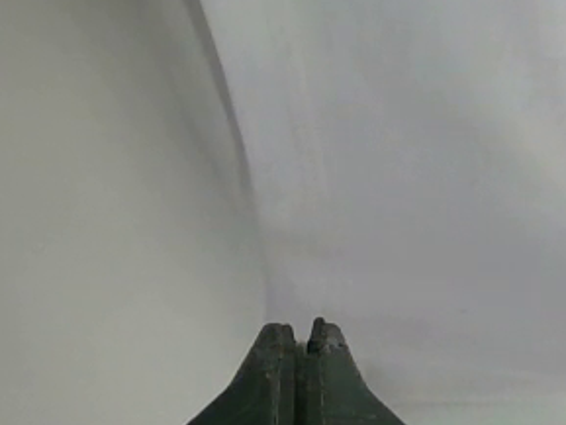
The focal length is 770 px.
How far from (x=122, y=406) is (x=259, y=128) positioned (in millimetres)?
109

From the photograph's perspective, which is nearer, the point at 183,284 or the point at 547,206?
the point at 547,206

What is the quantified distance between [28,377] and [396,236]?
13.6cm

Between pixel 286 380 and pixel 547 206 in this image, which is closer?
pixel 286 380

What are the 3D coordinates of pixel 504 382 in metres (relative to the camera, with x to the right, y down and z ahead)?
(0.066, 0.051, 0.224)

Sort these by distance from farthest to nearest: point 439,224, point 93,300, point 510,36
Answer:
point 93,300
point 439,224
point 510,36

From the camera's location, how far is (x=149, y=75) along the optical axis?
210mm

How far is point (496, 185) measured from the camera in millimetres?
202

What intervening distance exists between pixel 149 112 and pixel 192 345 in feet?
0.244

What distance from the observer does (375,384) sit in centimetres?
23.1

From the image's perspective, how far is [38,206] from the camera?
0.233 metres

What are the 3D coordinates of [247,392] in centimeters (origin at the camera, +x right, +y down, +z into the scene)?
(-0.5, 2.5, 10.5)

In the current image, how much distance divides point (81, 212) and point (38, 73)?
42 millimetres

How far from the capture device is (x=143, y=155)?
0.219m

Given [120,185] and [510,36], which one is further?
[120,185]

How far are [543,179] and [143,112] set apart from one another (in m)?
0.109

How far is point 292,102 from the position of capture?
0.206 metres

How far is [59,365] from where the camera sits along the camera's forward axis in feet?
0.834

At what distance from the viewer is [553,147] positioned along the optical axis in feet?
0.634

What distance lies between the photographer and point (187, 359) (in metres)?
0.242

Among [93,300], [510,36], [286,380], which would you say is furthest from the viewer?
[93,300]

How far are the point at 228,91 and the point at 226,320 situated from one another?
70 millimetres

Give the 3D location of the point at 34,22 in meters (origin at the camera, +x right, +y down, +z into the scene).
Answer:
(-0.068, -0.052, 0.212)
